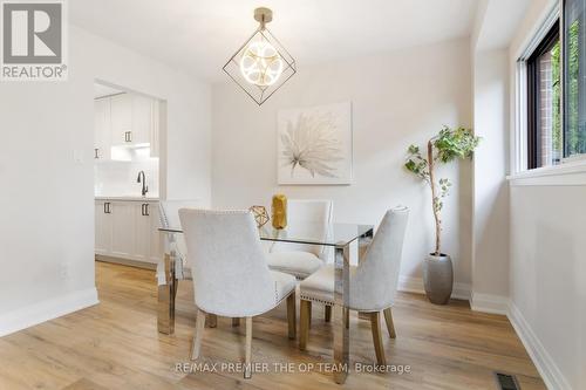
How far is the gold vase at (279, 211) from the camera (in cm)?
225.8
